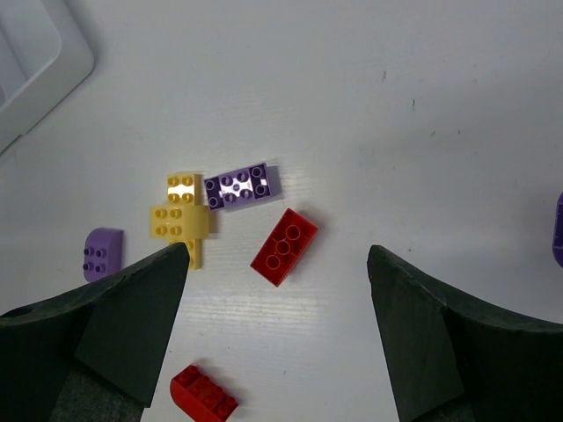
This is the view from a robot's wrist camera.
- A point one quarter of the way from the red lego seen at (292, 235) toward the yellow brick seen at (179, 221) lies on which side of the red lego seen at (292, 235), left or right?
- Left.
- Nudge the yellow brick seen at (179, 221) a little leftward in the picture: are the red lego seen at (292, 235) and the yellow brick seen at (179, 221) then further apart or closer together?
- Further apart.
